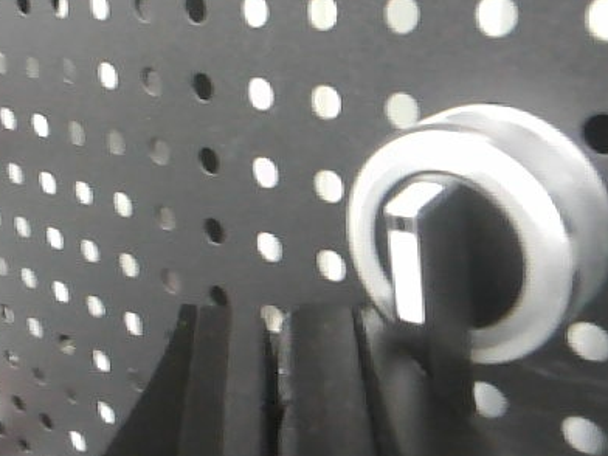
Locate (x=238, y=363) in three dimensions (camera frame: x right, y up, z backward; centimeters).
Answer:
(-0.8, -1.6, -9.5)

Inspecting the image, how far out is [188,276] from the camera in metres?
0.18

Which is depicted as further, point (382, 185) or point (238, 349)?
point (382, 185)

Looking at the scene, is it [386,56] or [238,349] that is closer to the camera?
[238,349]

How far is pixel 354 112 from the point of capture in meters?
0.14

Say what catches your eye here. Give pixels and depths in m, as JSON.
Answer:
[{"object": "toggle switch", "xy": [480, 230], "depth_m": 0.115}]

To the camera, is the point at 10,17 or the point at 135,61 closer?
the point at 135,61

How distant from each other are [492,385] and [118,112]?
0.339 feet

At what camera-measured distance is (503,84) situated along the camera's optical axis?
0.12m

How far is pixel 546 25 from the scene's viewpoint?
0.375 ft

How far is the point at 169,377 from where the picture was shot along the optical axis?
93 millimetres

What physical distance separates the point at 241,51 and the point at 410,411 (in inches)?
3.50

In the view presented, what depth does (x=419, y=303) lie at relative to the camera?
0.355 ft

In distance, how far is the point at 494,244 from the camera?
0.374 feet

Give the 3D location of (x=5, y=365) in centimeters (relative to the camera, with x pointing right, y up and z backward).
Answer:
(-10.0, -4.6, -26.0)

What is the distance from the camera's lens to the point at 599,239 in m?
0.12

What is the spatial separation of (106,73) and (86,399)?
104mm

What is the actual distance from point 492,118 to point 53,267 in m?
0.15
